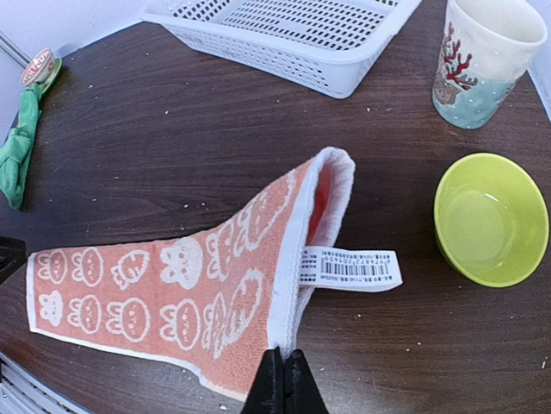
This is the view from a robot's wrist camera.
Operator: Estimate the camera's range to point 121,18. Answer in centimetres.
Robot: 51 centimetres
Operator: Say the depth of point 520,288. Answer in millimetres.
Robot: 207 millimetres
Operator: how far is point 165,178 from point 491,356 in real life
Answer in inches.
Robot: 16 inches
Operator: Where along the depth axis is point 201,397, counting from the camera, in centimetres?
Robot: 24 centimetres
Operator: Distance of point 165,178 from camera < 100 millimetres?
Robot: no
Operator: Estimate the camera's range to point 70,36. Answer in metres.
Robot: 0.54 metres
